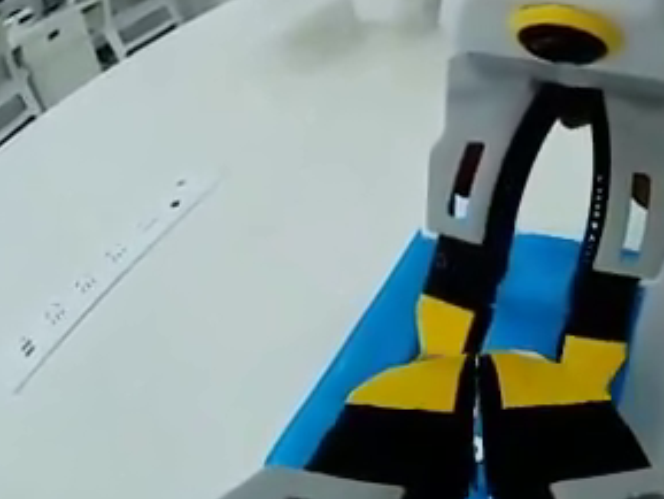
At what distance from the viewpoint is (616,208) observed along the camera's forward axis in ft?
0.433

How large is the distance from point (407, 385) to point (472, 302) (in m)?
0.065

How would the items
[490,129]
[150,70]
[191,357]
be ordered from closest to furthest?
[490,129] → [191,357] → [150,70]

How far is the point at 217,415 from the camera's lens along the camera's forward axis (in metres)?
0.276

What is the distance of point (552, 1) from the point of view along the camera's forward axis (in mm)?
85

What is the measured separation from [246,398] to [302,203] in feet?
0.579

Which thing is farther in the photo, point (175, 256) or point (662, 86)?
point (175, 256)

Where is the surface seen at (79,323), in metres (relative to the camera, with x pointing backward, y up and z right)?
(-0.365, -0.071, -0.213)

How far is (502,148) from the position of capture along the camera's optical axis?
0.495ft

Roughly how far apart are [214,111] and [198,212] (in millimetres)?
206

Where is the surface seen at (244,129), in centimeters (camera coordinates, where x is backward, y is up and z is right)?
(-52.3, 12.6, -10.0)

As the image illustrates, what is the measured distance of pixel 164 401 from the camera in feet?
0.958

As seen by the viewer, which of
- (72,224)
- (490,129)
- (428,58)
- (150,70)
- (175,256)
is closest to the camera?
(490,129)

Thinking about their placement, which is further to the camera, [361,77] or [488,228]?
[361,77]

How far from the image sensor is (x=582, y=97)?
14.1 cm

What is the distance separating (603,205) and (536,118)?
3.8 cm

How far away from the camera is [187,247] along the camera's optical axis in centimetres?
39.7

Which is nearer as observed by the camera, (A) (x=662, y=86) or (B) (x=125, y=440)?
(A) (x=662, y=86)

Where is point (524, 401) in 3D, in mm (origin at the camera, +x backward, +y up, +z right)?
(-87, -31, 35)

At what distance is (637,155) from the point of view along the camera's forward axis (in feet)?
0.416

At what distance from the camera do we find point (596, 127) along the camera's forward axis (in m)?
0.138

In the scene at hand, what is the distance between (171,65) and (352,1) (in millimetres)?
354

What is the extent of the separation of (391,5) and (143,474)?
750mm
